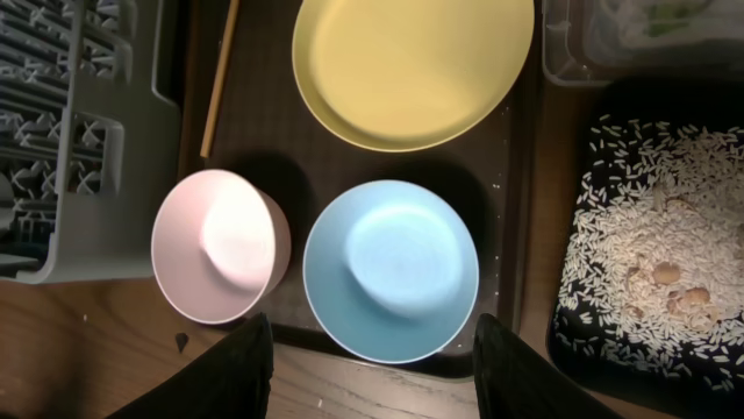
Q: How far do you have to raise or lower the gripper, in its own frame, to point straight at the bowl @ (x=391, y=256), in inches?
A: Down by 3.4 inches.
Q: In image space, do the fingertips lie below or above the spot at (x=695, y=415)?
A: Above.
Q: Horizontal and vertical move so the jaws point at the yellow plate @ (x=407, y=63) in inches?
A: Right by 1.2 inches, up by 2.0 inches.
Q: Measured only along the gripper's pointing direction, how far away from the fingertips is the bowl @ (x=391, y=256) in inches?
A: 7.1 inches.
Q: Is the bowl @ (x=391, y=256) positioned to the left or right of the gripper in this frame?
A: Right.
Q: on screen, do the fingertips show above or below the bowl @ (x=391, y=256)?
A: Below.
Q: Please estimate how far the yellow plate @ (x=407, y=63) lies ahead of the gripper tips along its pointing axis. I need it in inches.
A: 9.9 inches.
